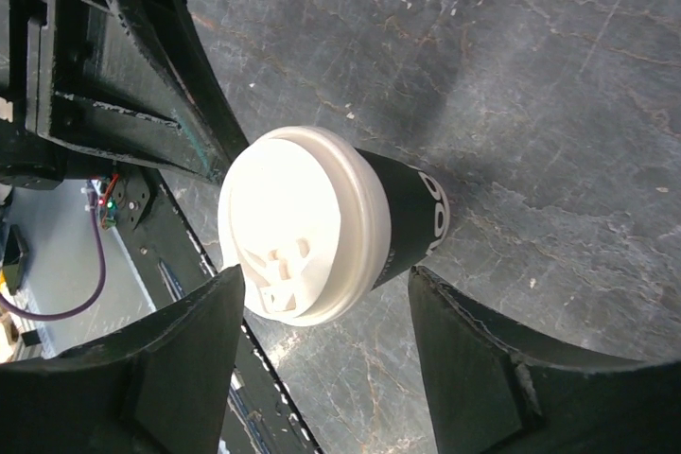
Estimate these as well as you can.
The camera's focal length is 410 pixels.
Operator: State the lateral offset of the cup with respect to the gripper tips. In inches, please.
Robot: right by 0.1
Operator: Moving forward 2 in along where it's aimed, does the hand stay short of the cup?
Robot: No.
